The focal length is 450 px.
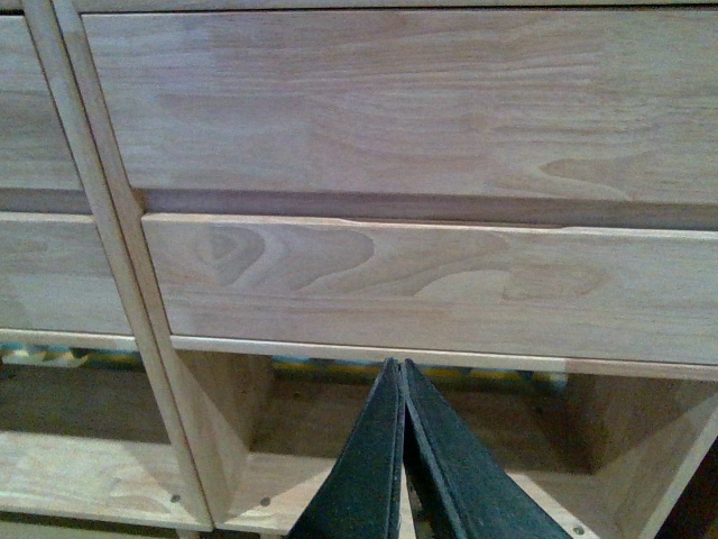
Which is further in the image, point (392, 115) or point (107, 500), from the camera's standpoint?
point (107, 500)

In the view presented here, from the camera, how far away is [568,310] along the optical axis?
412 mm

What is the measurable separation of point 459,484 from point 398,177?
12.32 inches

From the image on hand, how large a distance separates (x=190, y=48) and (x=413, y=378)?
32.5 centimetres

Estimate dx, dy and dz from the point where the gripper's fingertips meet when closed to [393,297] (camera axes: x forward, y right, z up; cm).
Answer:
(32.2, 2.4, 0.1)

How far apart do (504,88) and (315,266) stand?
0.699 feet

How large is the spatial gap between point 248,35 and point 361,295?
234 mm

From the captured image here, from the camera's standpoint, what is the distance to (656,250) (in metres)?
0.372

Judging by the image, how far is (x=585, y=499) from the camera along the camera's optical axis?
70.6cm

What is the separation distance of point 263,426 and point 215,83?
662 millimetres

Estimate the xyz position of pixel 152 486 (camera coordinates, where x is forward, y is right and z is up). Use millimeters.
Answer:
(738, -345, -353)

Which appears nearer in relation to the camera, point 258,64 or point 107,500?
point 258,64

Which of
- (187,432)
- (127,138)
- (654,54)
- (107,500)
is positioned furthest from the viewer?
(107,500)

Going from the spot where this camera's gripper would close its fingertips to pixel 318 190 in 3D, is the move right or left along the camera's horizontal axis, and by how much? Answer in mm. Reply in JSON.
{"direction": "left", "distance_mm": 42}

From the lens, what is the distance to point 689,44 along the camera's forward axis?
28.7 centimetres

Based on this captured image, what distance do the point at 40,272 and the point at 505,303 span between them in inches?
18.26

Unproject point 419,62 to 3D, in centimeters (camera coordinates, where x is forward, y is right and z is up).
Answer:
(30.8, 4.1, 14.7)

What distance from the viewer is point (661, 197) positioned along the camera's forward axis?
34.6cm

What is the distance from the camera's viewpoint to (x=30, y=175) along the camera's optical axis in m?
0.394

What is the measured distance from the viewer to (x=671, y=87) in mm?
302

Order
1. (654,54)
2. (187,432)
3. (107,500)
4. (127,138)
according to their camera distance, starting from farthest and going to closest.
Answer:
(107,500), (187,432), (127,138), (654,54)

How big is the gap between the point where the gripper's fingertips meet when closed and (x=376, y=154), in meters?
0.274

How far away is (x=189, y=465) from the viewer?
0.591 meters

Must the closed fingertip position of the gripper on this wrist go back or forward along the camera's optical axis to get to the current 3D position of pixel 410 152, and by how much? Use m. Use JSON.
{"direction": "forward", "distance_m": 0.244}

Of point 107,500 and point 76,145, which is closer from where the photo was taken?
point 76,145

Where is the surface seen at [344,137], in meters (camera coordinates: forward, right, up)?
(0.343, -0.011, 0.105)

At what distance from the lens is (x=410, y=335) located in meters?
0.446
